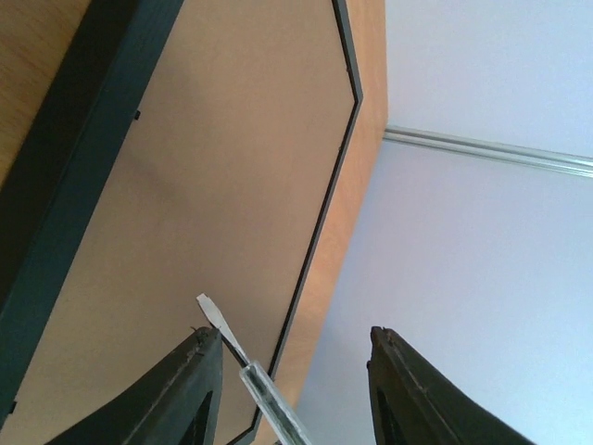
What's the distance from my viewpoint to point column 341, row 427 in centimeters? The range from the camera to point column 341, row 427 is 69.2cm.
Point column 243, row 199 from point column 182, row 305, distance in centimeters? The segment joining point column 243, row 199 and point column 182, row 305 has a length of 8.3cm.
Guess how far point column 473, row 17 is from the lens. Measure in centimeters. From where the picture was taken, point column 473, row 17 is about 52.8cm away.
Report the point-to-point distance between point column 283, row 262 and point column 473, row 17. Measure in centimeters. Point column 473, row 17 lies at a distance from point column 283, row 262 of about 46.6cm.
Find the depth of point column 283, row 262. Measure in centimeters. The estimated depth of point column 283, row 262 from the camera is 36.7cm.
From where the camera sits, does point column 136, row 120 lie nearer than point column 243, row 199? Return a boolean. true
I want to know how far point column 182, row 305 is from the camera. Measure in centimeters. Point column 182, row 305 sits 22.1cm from the camera.
